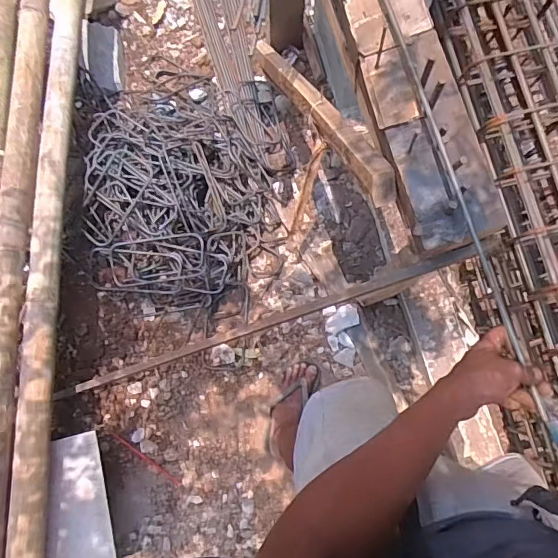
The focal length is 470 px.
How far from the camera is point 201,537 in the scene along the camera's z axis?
1.230 m

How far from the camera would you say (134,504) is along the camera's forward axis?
1.177 metres

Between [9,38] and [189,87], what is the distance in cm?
51.9

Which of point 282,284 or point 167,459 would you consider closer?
point 167,459

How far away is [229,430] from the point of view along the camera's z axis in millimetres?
1317

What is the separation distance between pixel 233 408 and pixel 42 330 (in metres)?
0.558

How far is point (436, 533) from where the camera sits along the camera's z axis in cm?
43.5

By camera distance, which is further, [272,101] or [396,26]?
[272,101]

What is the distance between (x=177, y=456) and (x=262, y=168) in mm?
863

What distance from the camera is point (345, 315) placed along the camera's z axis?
133.1 centimetres

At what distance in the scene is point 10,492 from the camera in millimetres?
935

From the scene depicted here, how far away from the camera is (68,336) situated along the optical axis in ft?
3.998

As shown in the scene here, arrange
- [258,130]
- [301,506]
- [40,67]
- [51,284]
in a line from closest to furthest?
[301,506] → [51,284] → [40,67] → [258,130]

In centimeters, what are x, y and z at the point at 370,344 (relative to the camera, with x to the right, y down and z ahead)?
(26.1, 18.6, 133.8)

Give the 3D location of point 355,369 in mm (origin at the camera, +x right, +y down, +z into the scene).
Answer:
(222, 261, 1352)

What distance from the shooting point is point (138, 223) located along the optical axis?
4.195ft

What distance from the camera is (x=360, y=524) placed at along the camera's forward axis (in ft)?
1.231

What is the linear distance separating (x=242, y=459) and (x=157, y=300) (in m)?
0.504

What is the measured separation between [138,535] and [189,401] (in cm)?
33.9

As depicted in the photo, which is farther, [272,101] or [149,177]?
[272,101]

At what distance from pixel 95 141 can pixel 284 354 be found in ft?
2.626

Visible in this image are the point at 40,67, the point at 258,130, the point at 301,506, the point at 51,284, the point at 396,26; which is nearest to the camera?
the point at 301,506

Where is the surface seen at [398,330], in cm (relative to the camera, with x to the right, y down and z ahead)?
(35.3, 15.1, 138.7)
